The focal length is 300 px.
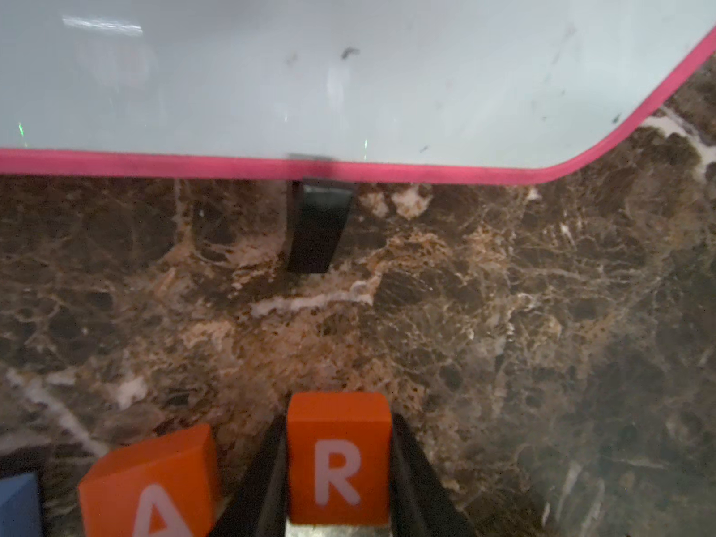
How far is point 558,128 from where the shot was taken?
95mm

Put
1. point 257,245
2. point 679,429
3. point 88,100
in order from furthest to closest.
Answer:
point 679,429 → point 257,245 → point 88,100

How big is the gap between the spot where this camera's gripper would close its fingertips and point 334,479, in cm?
1.3

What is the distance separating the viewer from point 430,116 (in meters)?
0.080

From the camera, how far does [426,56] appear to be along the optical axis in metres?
0.068

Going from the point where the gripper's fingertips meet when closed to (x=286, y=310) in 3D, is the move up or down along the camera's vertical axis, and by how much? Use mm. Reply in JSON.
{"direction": "up", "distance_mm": 35}

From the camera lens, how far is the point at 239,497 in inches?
2.51

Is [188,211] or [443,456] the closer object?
[188,211]

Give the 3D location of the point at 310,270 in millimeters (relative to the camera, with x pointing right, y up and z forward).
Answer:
(-15, -1, 92)

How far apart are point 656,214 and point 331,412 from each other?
0.593 feet

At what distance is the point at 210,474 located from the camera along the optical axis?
0.270ft

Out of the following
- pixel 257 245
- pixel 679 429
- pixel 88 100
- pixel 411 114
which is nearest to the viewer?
pixel 88 100

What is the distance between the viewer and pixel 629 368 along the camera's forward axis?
0.487ft

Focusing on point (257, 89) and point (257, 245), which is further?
point (257, 245)

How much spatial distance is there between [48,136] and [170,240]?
37 millimetres

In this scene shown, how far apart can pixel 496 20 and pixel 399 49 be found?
2.2cm

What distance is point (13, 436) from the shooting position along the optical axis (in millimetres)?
77

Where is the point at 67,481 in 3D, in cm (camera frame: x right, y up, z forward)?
(-8.3, -5.7, 8.1)

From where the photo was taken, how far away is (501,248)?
5.08 inches

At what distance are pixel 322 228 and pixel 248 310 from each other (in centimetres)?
4.0

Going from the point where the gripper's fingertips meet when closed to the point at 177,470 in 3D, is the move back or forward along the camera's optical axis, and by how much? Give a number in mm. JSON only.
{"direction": "back", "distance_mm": 19}

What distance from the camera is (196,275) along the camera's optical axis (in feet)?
0.304

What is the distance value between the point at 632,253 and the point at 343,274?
142mm

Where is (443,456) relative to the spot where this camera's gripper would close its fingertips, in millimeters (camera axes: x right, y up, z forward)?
(38, -18, 22)

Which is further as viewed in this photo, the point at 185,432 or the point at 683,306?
the point at 683,306

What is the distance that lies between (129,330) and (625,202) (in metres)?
0.212

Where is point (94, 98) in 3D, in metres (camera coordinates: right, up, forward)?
(-0.053, 0.032, 0.056)
